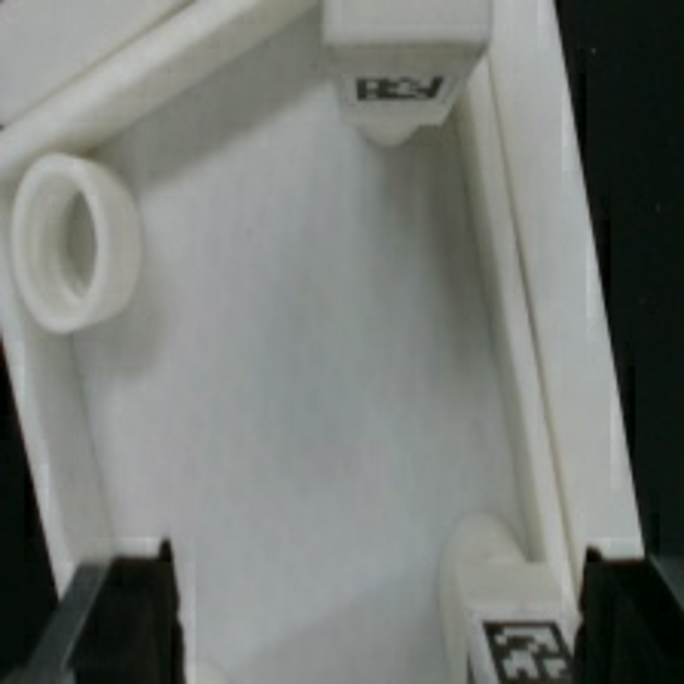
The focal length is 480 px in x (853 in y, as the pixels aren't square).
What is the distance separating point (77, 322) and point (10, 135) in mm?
39

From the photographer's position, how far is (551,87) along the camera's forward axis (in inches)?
5.67

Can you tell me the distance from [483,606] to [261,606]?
8.8 cm

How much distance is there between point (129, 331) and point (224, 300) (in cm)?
3.7

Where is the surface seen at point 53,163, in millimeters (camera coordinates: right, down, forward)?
(-93, -31, 154)

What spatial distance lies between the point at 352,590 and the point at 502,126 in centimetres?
10.8

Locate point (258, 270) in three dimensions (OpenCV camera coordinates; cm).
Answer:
(-3.3, -1.4, 17.8)

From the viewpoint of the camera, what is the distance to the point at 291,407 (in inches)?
7.12

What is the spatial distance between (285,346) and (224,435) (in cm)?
3.0

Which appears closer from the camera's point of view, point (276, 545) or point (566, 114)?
point (566, 114)

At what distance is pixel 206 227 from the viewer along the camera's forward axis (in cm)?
17.8

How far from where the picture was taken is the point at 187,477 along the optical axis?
0.606 feet

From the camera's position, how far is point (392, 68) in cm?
10.3

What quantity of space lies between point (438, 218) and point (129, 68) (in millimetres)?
105

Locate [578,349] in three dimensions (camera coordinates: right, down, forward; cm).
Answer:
(7.1, 0.2, 14.9)

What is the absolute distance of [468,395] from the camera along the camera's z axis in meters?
0.177

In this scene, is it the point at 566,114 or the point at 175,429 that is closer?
the point at 566,114

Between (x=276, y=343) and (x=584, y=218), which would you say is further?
(x=276, y=343)

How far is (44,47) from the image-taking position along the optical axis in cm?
15.2

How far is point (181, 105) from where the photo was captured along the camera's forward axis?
0.576 feet

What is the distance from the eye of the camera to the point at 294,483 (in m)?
0.183
